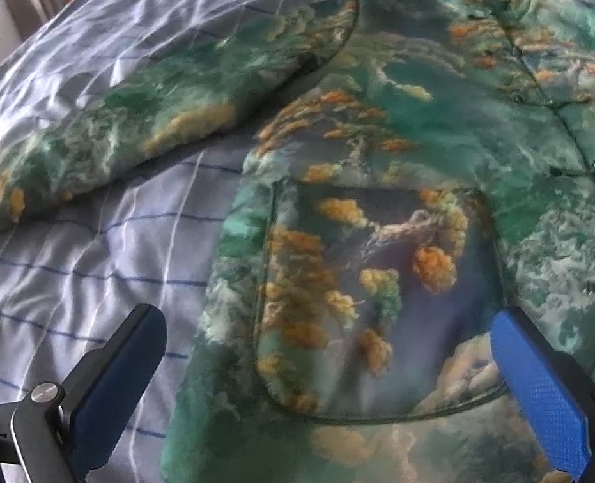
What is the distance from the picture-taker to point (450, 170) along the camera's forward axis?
0.262 m

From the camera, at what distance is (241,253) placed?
0.243 metres

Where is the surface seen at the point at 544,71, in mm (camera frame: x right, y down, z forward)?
(265, -177, 337)

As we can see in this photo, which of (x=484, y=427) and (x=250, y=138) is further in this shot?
(x=250, y=138)

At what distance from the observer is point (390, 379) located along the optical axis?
19.4 cm

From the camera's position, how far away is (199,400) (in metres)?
0.187

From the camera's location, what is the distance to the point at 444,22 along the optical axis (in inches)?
16.39

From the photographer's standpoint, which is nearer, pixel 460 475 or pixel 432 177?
pixel 460 475

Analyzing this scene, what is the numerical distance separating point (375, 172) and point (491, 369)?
15.2 centimetres

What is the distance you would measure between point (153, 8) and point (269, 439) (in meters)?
0.746

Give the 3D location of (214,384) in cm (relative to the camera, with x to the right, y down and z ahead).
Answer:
(-4.3, 7.4, 19.3)

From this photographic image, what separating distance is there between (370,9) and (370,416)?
0.447 meters

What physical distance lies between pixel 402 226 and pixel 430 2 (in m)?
0.389

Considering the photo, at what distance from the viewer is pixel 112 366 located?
0.086 meters

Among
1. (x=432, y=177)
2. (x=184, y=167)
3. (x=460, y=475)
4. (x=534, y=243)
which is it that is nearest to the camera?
(x=460, y=475)

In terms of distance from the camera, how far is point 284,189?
266 mm

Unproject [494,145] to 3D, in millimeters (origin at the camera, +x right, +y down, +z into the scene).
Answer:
(151, -72, 273)

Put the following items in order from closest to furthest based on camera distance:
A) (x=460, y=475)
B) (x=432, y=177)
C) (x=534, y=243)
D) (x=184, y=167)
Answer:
(x=460, y=475)
(x=534, y=243)
(x=432, y=177)
(x=184, y=167)

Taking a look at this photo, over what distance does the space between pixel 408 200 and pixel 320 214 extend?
0.058m

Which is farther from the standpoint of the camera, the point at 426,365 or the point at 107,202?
the point at 107,202

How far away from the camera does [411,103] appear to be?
1.048 feet

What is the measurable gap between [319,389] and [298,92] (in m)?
0.262

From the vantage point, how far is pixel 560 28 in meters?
0.384
